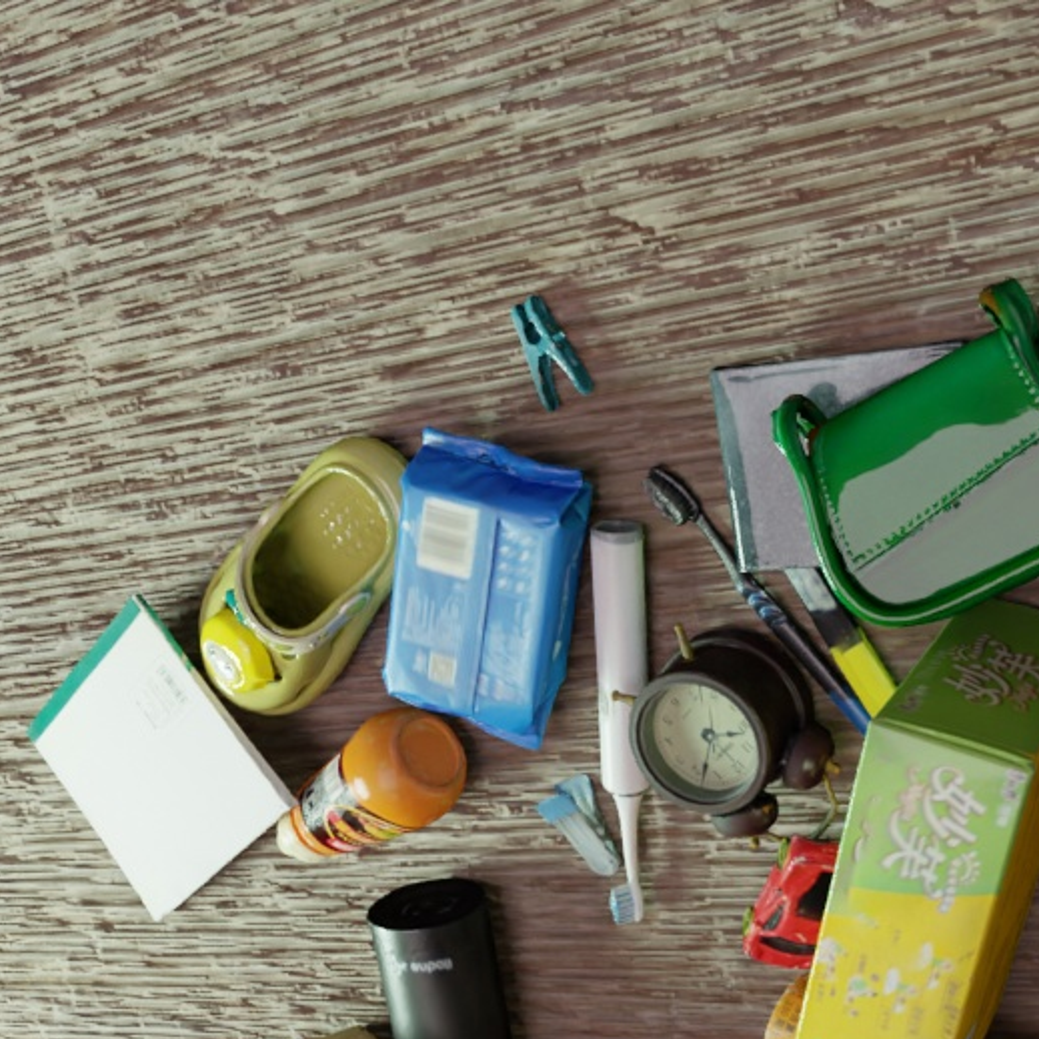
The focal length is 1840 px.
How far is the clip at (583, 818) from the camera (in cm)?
98.7
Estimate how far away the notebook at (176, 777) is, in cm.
109.9
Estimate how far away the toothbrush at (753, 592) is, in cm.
88.8
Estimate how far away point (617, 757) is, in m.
0.934
